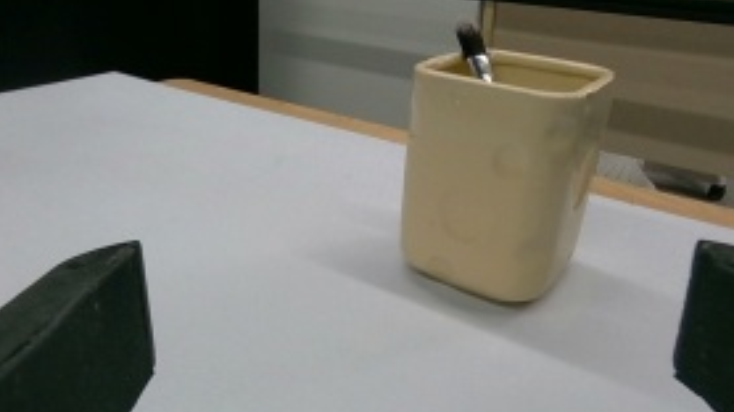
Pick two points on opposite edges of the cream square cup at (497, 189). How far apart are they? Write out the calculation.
Actual span ≈ 13.1 cm
Endpoints: (482, 295), (517, 54)
Span in pixels = sqrt((517 - 482)^2 + (295 - 54)^2) = 244 px
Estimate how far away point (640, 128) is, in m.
1.352
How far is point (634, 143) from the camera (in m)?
1.377
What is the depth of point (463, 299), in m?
0.289
